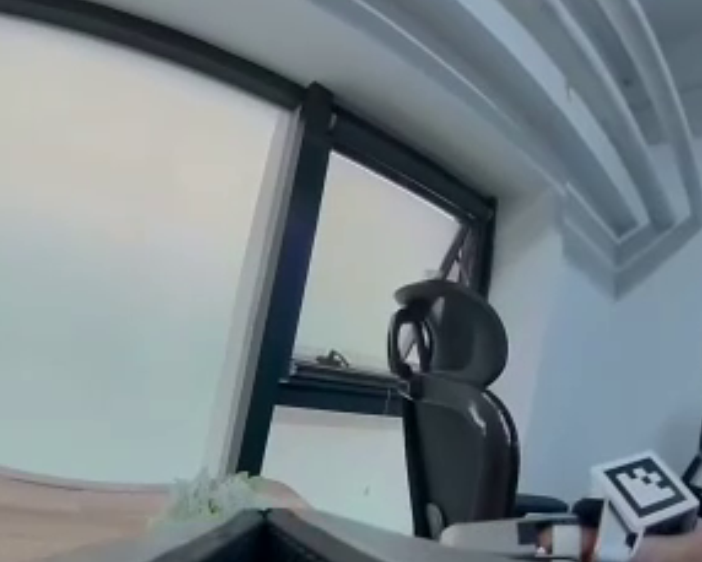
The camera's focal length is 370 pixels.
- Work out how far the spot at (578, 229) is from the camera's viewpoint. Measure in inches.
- roughly 66.4 in
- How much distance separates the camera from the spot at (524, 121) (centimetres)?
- roughly 137.9 cm
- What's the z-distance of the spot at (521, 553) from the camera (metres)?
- roughly 0.224 m
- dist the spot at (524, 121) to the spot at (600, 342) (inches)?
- roughly 47.0 in
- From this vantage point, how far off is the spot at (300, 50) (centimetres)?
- roughly 95.1 cm
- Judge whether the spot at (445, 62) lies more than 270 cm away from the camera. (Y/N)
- N
